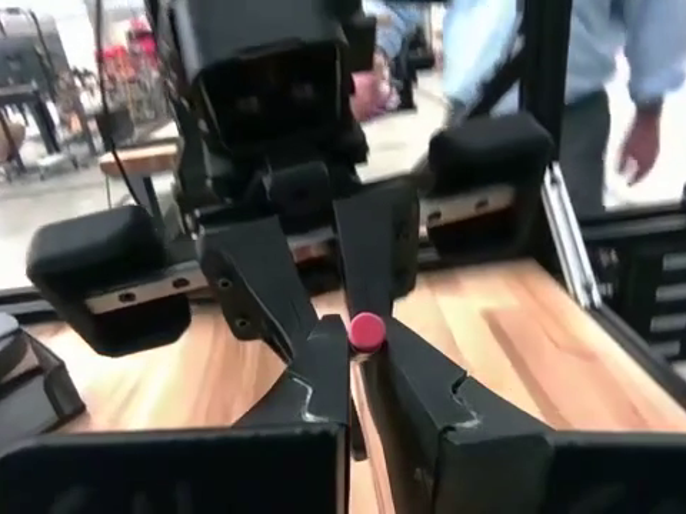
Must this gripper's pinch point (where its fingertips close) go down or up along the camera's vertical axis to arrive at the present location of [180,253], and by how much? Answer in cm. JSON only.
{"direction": "up", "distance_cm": 2.1}

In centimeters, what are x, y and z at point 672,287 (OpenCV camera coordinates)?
(39.9, 3.8, 56.6)

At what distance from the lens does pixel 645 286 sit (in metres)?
0.56

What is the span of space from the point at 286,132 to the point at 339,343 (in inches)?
4.49

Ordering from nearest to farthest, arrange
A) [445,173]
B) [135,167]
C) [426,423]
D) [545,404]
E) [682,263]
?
[426,423]
[445,173]
[545,404]
[682,263]
[135,167]

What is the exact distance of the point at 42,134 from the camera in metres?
4.83

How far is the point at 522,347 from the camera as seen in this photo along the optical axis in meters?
0.41

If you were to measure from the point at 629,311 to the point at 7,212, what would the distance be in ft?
15.80

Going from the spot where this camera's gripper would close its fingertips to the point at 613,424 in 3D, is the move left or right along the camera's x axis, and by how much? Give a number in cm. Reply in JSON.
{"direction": "right", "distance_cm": 18.3}

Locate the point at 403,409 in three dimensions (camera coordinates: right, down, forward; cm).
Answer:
(1.0, 2.5, 7.5)

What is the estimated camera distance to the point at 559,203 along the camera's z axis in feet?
1.64

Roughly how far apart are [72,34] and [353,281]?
5.75 meters

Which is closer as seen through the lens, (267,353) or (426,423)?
(426,423)

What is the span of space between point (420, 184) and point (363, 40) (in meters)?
0.08

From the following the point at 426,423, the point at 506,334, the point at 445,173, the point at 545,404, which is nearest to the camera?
the point at 426,423

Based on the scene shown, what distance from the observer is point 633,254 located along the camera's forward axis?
0.55 meters

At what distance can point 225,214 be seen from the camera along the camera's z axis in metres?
0.18

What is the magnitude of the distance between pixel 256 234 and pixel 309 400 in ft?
0.33

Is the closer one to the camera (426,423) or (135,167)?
(426,423)

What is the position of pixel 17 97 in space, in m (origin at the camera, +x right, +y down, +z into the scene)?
(-3.352, -1.641, 4.648)

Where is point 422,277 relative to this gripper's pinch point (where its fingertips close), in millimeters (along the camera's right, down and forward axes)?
(85, 5, 436)

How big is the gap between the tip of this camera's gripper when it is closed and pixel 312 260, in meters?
0.07

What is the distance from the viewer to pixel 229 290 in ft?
0.54

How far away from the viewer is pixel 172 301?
0.633ft

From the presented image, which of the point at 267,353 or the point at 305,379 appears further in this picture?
the point at 267,353

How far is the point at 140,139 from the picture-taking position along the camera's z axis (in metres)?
1.75

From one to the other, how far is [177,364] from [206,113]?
34.4cm
